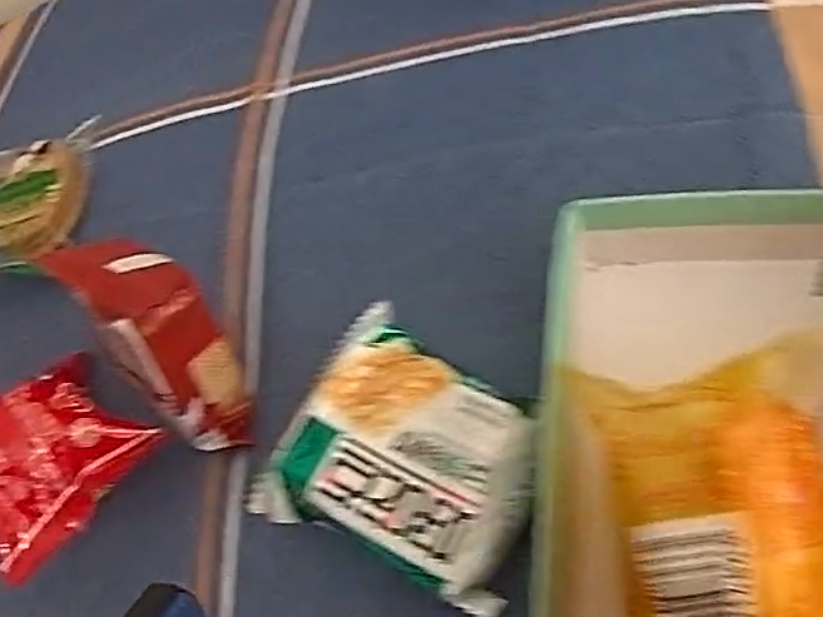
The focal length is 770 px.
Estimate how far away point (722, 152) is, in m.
0.235
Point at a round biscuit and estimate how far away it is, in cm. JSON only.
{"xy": [38, 204], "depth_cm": 27.2}
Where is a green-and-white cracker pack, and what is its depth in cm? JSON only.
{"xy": [407, 473], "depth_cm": 19.3}
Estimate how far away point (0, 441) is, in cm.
19.8
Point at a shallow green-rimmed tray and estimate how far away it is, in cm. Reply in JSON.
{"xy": [551, 436], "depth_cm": 18.3}
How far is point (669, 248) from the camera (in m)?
0.218
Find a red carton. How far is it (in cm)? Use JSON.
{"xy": [175, 354], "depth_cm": 19.9}
